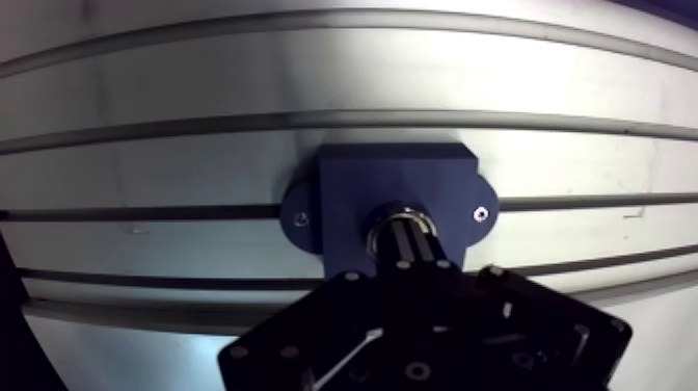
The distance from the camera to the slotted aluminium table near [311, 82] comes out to 18.6 cm.
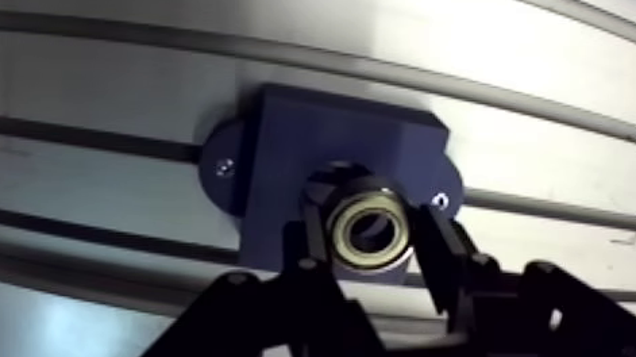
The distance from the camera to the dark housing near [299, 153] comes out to 20.2 cm.
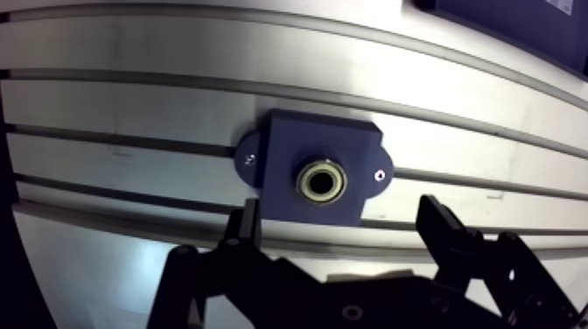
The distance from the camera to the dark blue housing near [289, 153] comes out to 22.2 cm.
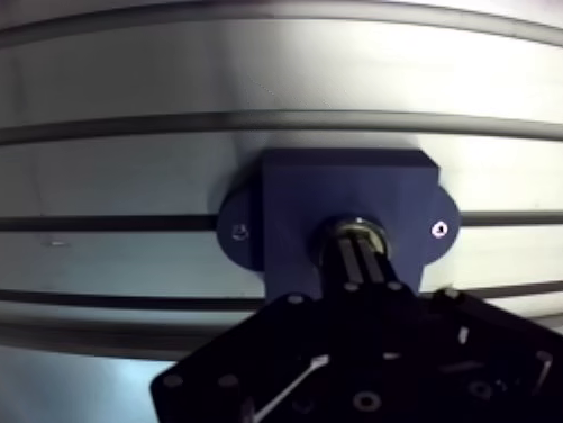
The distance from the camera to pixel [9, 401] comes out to 25.3 cm.
